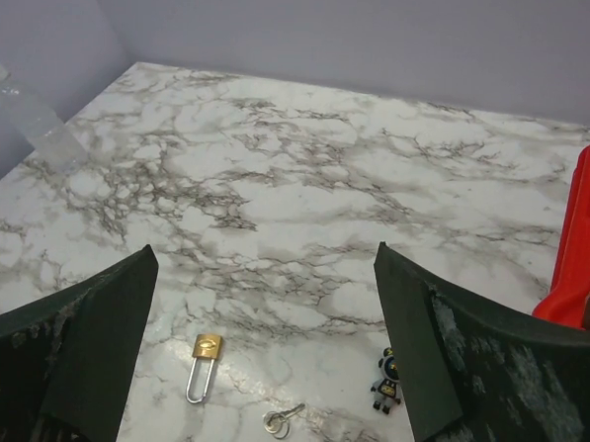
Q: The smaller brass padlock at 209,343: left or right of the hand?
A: left
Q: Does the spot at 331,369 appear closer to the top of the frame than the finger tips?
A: no
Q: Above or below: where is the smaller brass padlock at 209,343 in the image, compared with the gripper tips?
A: below
